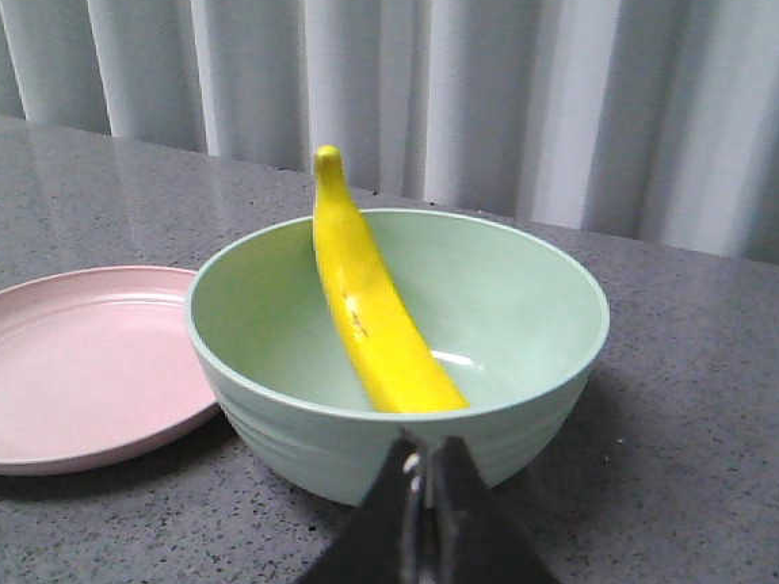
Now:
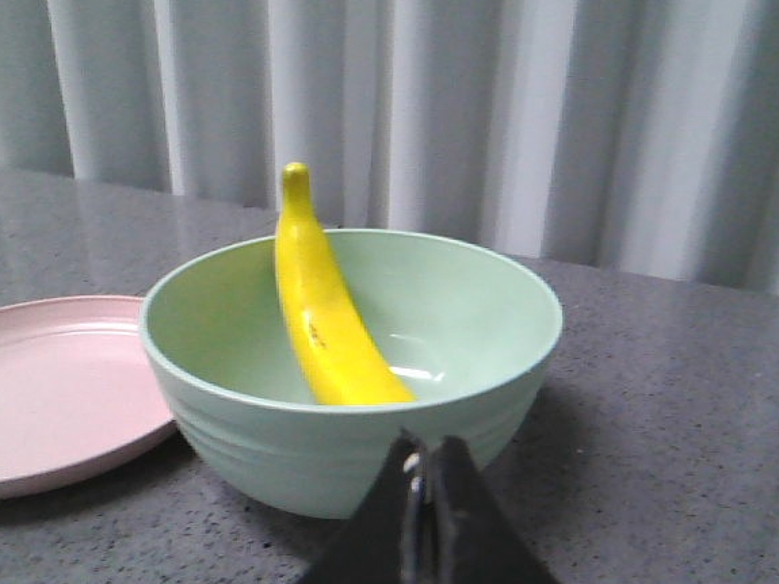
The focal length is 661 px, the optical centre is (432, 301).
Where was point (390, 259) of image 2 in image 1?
[432, 240]
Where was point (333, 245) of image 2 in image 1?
[371, 227]
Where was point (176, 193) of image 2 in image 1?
[212, 153]
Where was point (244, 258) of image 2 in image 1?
[284, 238]
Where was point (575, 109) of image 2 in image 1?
[624, 75]
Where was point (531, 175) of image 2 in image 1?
[575, 143]
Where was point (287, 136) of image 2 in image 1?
[324, 97]
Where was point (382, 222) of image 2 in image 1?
[419, 185]
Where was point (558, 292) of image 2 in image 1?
[599, 267]
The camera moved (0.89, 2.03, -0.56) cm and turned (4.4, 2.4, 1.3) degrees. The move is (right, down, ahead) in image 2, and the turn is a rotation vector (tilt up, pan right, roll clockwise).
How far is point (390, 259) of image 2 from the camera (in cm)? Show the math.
In image 1: (432, 240)
Lens distortion: small
Without the rotation = (432, 240) rotated by (-4.4, -2.4, -1.3) degrees = (404, 291)
Shift in y = 291 - 259 = 32 px
Pixels from centre = 291 - 301 = -10 px
Depth = (focal length * move down - pixels from centre * move ahead) / shift = (661 * 2.03 - (-10) * (-0.56)) / 32 = (1341.83 - 5.6) / 32 = 1336.23 / 32 = 41.8 cm
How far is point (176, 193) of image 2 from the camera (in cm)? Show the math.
In image 1: (212, 153)
Lens distortion: small
Without the rotation = (212, 153) rotated by (-4.4, -2.4, -1.3) degrees = (181, 209)
Shift in y = 209 - 193 = 16 px
Pixels from centre = 209 - 301 = -92 px
Depth = (focal length * move down - pixels from centre * move ahead) / shift = (661 * 2.03 - (-92) * (-0.56)) / 16 = (1341.83 - 51.52) / 16 = 1290.31 / 16 = 80.6 cm
